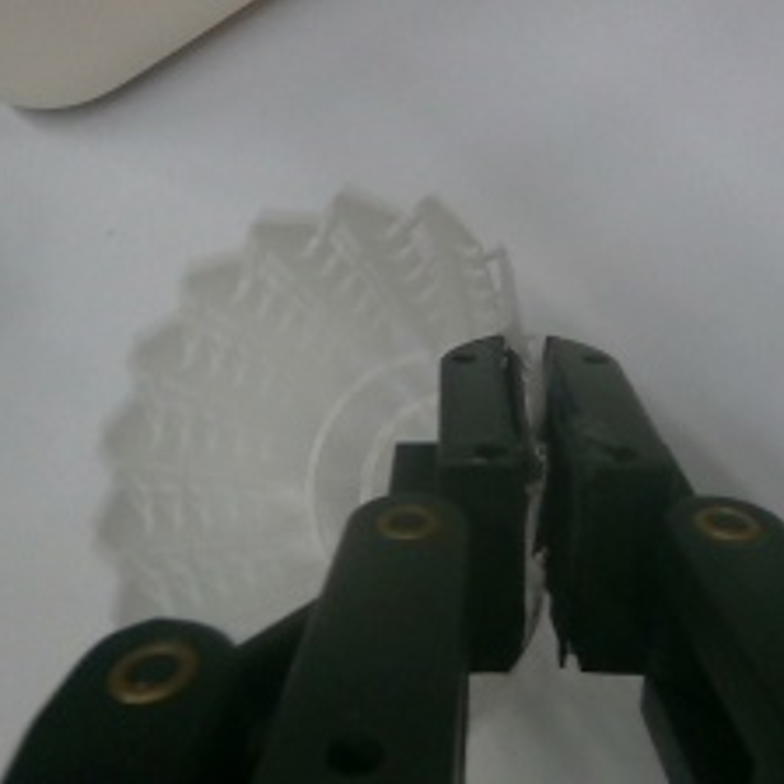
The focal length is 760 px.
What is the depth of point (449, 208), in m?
0.19
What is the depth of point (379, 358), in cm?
17.4
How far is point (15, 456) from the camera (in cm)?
17.2
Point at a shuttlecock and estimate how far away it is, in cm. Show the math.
Position in the image: (267, 414)
Endpoints: (115, 603), (436, 205)
Span in pixels = √((436 − 115)² + (603 − 205)²) = 511 px
Physical span ≈ 11.4 cm
Depth = focal length × physical span ÷ span in pixels = 760 × 11.4 ÷ 511 = 17.0 cm
